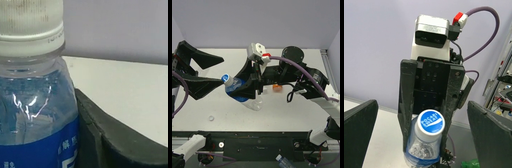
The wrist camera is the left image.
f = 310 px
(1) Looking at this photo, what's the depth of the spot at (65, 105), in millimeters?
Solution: That's 108 millimeters.
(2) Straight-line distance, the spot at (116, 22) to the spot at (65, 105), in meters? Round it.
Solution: It's about 0.67 meters.
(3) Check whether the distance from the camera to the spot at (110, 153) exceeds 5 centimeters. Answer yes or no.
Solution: Yes
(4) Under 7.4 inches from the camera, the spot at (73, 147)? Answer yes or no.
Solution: Yes
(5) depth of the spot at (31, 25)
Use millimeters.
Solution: The spot at (31, 25) sits about 92 millimeters away.
